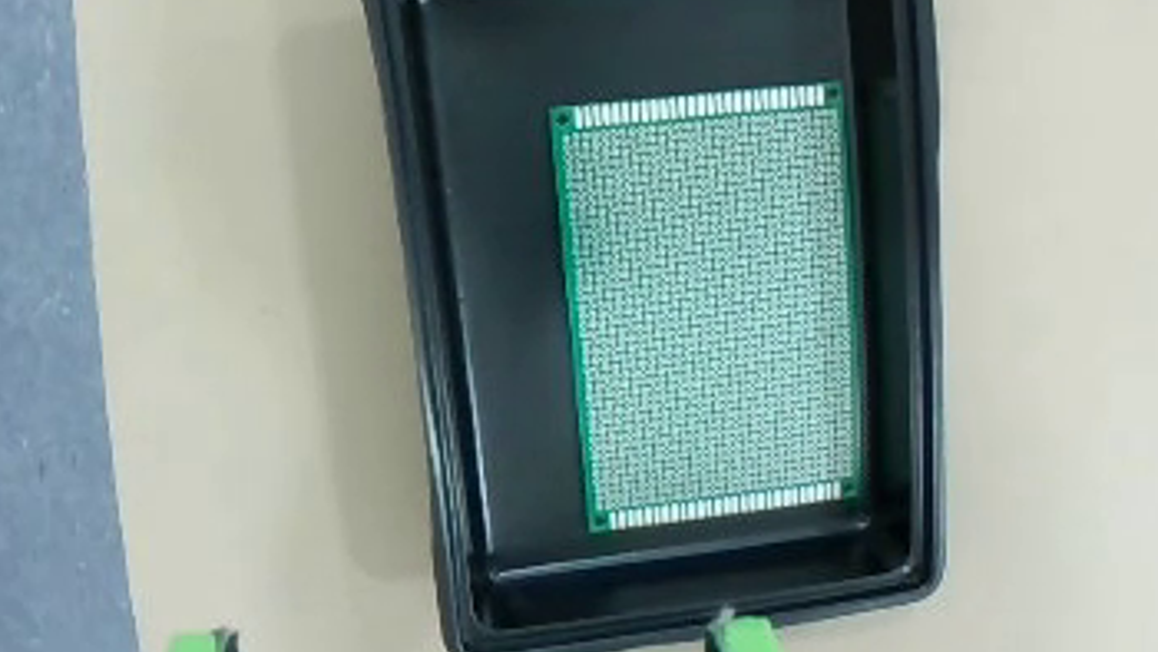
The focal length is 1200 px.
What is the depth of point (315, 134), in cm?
30.8
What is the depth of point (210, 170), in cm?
30.9
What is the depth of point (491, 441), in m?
0.325
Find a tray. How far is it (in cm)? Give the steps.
Location: (425, 266)
Edges: (413, 301), (938, 235)
Apparent size = √((938 − 413)² + (301 − 235)²) = 529 px
True size ≈ 13.4 cm
Depth = focal length × true size / apparent size = 1200 × 13.4 / 529 = 30.4 cm
